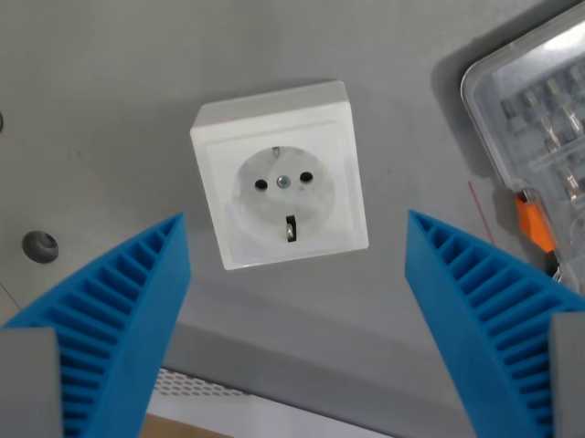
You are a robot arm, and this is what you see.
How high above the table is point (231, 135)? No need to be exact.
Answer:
2 inches.
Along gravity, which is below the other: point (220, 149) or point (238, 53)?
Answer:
Point (238, 53).
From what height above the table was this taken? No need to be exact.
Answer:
10 inches.
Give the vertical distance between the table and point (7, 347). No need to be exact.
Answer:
7 inches.
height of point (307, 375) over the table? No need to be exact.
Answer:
0 inches.
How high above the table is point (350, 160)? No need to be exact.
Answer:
2 inches.
